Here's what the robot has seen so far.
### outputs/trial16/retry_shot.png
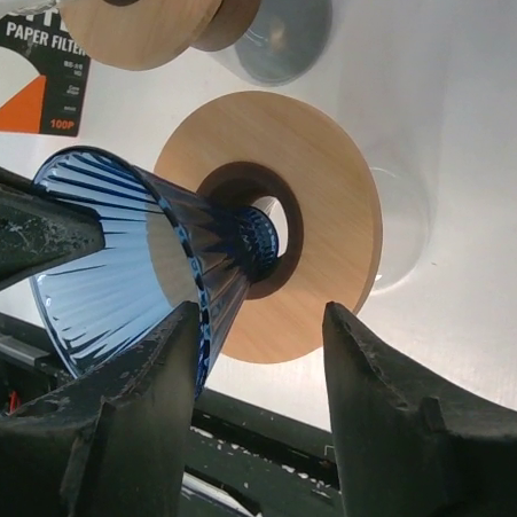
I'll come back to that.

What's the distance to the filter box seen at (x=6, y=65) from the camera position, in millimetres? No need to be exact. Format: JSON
{"result_mm": 406}

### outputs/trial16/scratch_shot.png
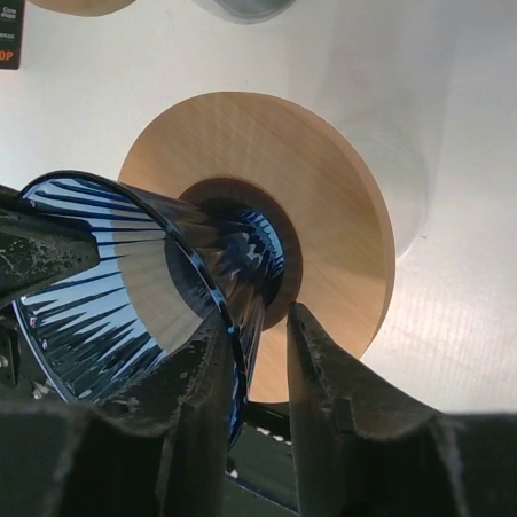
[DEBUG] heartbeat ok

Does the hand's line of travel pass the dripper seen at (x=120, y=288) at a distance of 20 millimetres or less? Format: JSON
{"result": false}

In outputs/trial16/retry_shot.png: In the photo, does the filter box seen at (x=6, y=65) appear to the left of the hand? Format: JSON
{"result": true}

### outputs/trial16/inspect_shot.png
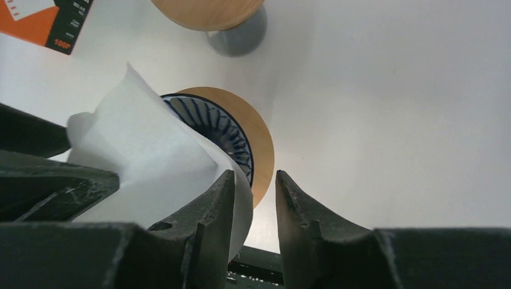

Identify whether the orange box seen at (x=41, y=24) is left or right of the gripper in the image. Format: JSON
{"result": "left"}

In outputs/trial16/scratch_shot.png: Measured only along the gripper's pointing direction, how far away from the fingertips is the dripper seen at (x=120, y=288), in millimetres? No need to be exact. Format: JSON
{"result_mm": 22}

